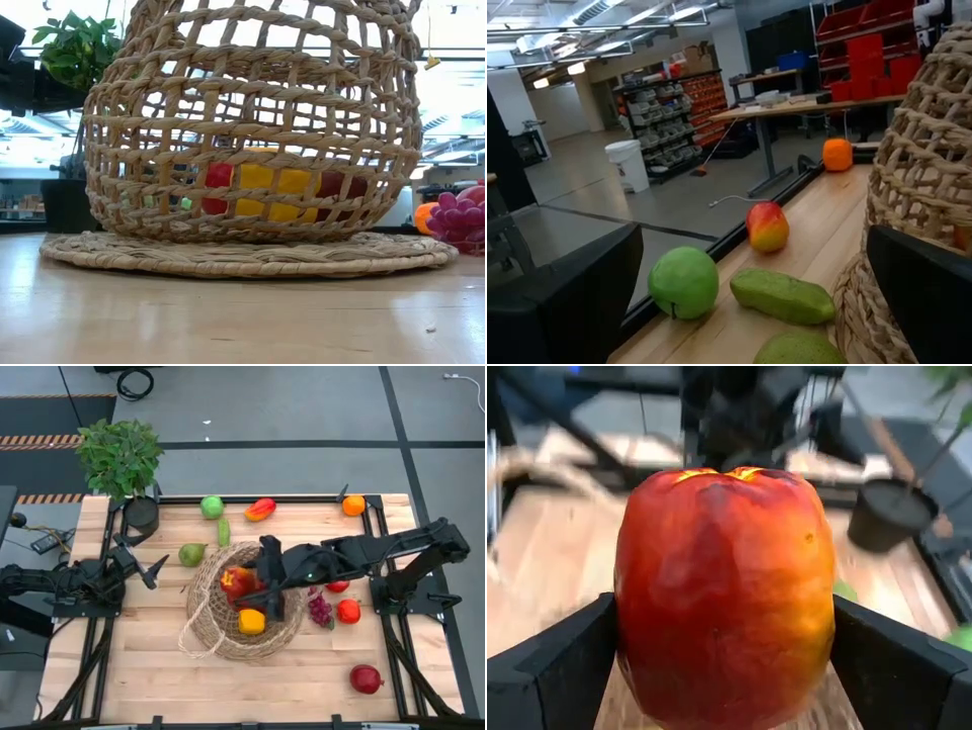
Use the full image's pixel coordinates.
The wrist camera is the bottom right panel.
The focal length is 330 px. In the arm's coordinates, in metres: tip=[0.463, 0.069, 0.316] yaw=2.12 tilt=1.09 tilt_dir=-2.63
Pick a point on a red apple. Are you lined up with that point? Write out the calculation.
Red apple: at (723, 585)
Where the gripper would land if lowered straight down: (724, 605)
Gap right in the picture ≈ -0.005 m
Gap up in the picture ≈ -0.014 m (measured in the arm's xy plane; from this camera angle, the point appears above the landing spot)
Picture right, in the arm's axes = (cos(yaw), sin(yaw)) = (cos(2.12), sin(2.12)) = (-0.522, 0.853)
Picture up, in the arm's axes = (-sin(yaw), cos(yaw)) = (-0.853, -0.522)
Move = gap right × picture right + gap up × picture up = -0.005 × (-0.522, 0.853) + (-0.014) × (-0.853, -0.522) = (0.015, 0.003) m
Target = tip + move = (0.463, 0.069) + (0.015, 0.003) = (0.478, 0.072) m
Distance to move = √(0.015² + 0.003²) = 0.015 m
Lined up (within 0.02 m)? 0.015 < 0.02, so yes
